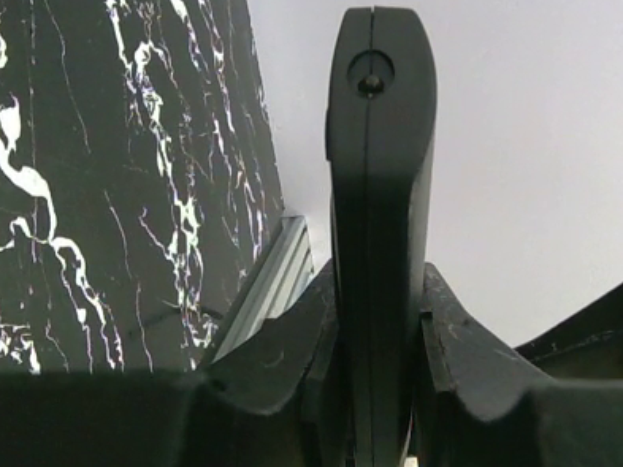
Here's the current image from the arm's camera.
Relative to the camera, pixel [284, 174] sits at a depth of 741 millimeters.
Weighing pixel [73, 434] against pixel [97, 54] for camera distance, the nearer is pixel [73, 434].
The camera is separated from pixel [270, 268] by 652 millimeters.
The range from the camera to pixel [447, 271] is 784 millimeters.
The distance from the camera to pixel [393, 2] is 654 millimeters.
Going straight from pixel [270, 268] to pixel [73, 434] covers 618 millimeters.
